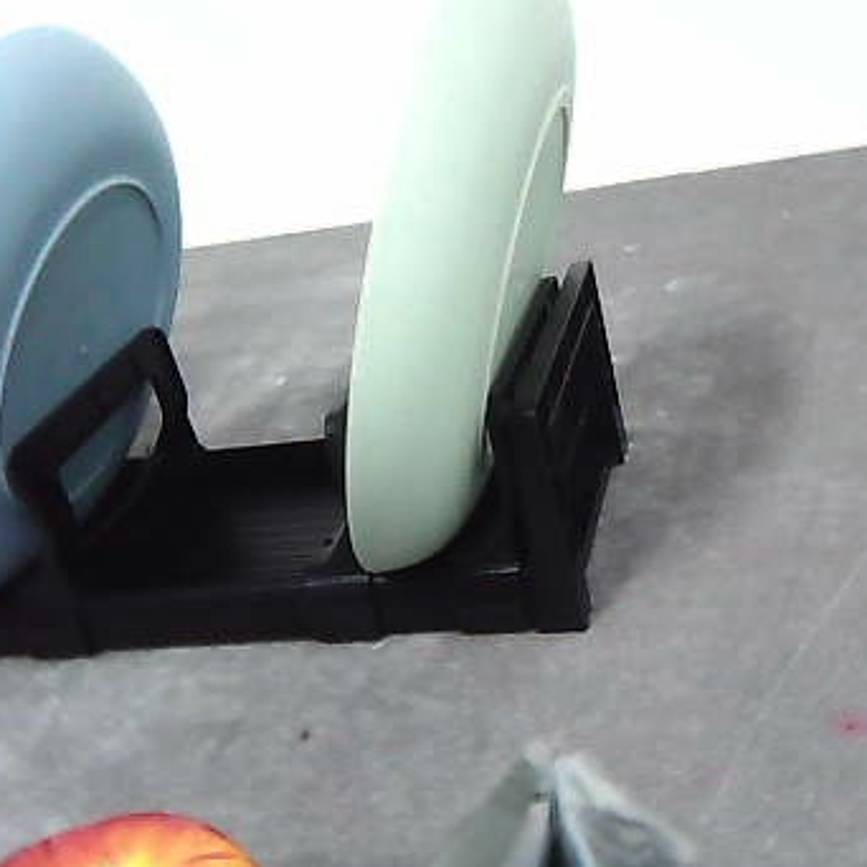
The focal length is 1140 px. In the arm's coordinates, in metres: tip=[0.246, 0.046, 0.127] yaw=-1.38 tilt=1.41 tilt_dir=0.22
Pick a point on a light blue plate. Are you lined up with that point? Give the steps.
Light blue plate: pixel (13, 257)
Where the gripper would land if it went straight down: below the image
Gap right in the image ≈ -0.157 m
Gap up in the image ≈ 0.233 m
Image right, in the arm's axes = (cos(yaw), sin(yaw)) = (cos(-1.38), sin(-1.38)) = (0.190, -0.982)
Image up, in the arm's axes = (-sin(yaw), cos(yaw)) = (0.982, 0.190)
Move = gap right · image right + gap up · image up = -0.157 · (0.190, -0.982) + 0.233 · (0.982, 0.190) = (0.199, 0.198) m
Goal = tip + move = (0.246, 0.046) + (0.199, 0.198) = (0.445, 0.244) m
Distance to move = √(0.199² + 0.198²) = 0.281 m
Lined up (within 0.02 m)? 0.281 ≥ 0.02, so no
